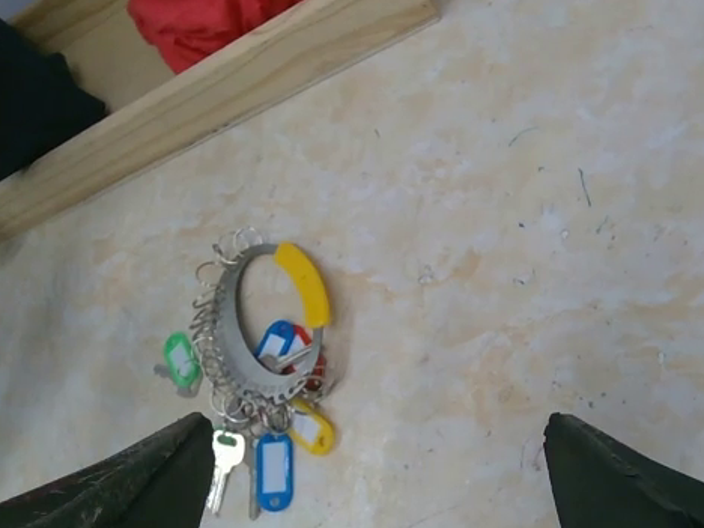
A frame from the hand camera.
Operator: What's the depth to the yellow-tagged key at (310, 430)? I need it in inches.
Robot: 14.2 in
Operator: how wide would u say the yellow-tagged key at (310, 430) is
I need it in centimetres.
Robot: 2.4 cm
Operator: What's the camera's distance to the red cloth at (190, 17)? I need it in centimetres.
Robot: 43.1 cm
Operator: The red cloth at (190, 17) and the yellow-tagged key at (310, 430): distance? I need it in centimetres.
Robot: 31.9 cm
